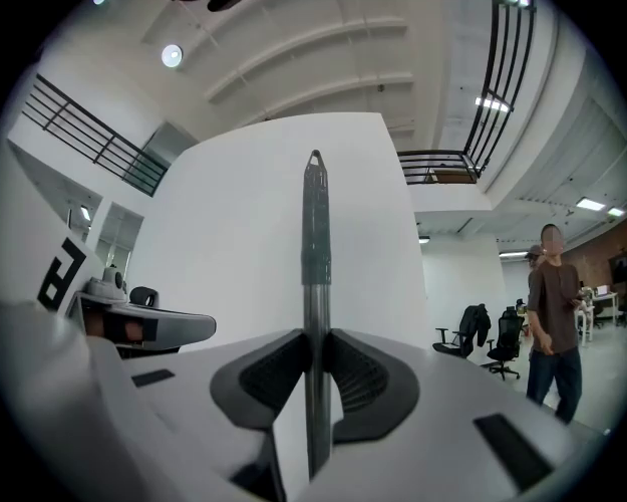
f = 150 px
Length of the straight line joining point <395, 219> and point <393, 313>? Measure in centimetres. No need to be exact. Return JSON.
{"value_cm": 23}

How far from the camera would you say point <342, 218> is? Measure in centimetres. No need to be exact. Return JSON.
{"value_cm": 41}

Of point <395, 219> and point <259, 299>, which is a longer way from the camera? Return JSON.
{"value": "point <259, 299>"}

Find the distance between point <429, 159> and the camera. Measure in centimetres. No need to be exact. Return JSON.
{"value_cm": 192}

